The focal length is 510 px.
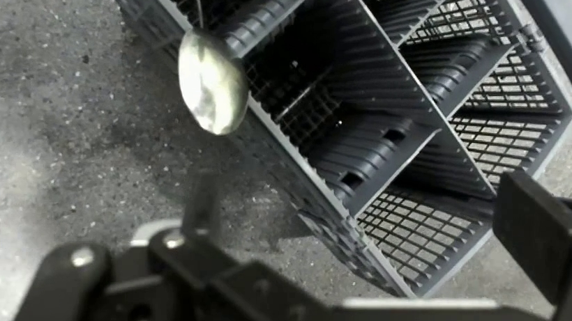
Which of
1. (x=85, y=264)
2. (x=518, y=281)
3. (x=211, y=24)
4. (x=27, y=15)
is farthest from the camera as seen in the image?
(x=518, y=281)

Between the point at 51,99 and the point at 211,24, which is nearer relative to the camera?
the point at 51,99

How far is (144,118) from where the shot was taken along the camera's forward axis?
1.071 ft

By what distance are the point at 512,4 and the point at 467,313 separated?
0.234 metres

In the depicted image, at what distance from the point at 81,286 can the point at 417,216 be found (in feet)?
0.902

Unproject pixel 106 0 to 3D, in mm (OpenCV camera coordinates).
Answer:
(-113, -101, 310)

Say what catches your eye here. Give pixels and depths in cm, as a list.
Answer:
- spoon (213, 83): 19.6 cm

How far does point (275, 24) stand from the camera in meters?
0.246

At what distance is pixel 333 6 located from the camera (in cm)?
25.6

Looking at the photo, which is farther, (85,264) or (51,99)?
(51,99)

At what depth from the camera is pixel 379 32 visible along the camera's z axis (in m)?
0.247

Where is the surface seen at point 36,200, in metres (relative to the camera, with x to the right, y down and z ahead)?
(-0.152, 0.025, 0.306)

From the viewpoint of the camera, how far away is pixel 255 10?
25.3cm

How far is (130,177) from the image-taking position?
32.7 cm

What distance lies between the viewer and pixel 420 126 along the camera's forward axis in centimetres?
28.6

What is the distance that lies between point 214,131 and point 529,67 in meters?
0.206

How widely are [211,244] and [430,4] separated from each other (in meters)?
0.208

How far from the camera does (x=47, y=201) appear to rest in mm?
308
